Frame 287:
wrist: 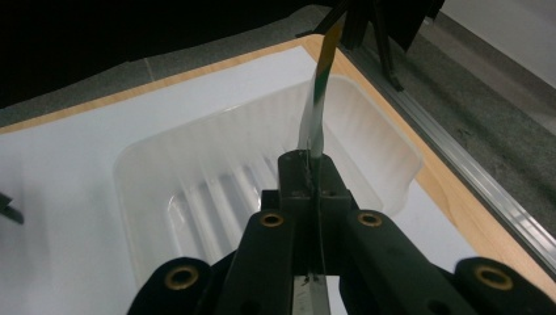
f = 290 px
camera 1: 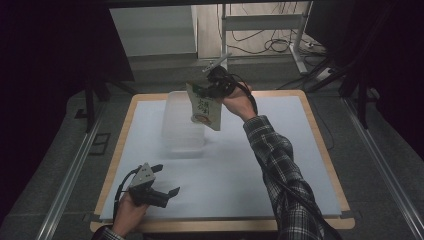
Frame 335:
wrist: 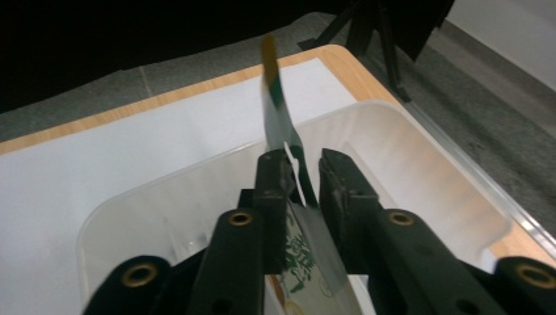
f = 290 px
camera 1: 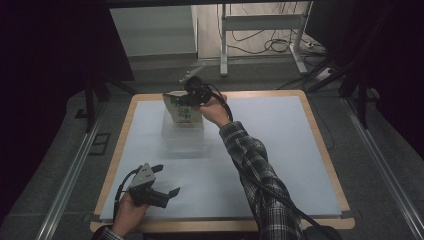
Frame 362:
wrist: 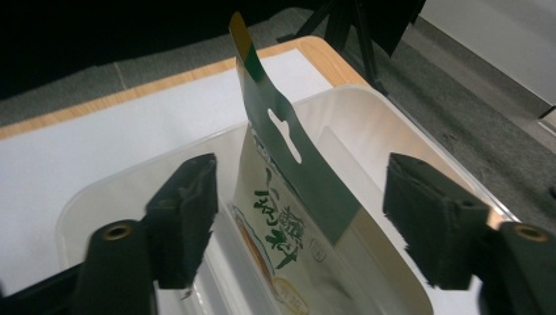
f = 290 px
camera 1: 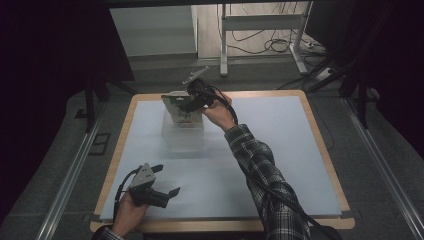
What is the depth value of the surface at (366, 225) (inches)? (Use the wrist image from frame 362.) Estimated at 2.9 inches.
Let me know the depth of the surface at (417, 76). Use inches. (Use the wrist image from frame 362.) Estimated at 53.9 inches.
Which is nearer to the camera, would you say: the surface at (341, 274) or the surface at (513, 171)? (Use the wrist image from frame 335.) The surface at (341, 274).
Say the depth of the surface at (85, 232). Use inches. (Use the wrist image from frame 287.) It's roughly 11.5 inches from the lens.
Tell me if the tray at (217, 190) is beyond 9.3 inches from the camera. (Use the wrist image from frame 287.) Yep
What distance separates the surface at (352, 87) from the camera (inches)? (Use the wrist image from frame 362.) It's roughly 9.1 inches from the lens.
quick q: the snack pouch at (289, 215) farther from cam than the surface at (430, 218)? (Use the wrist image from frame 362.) Yep
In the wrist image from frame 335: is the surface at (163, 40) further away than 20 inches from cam Yep
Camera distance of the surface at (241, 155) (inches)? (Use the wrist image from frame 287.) Estimated at 12.3 inches.
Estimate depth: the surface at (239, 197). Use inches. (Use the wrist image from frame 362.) The surface at (239, 197) sits about 7.4 inches away.
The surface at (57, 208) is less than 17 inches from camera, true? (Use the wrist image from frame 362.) Yep
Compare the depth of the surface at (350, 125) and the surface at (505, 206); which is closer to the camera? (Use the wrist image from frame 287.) the surface at (350, 125)
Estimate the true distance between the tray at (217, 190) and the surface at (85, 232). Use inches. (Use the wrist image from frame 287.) ~5.5 inches
